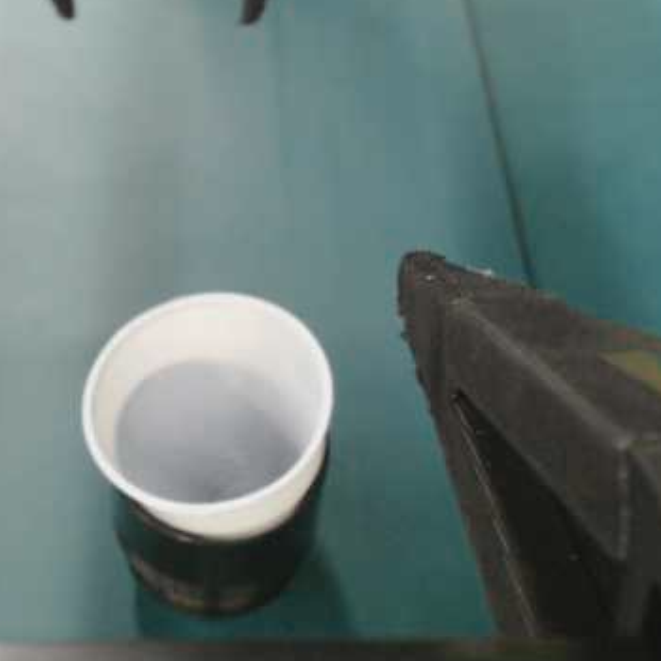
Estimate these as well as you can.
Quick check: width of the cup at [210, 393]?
Just about 2.7 in.
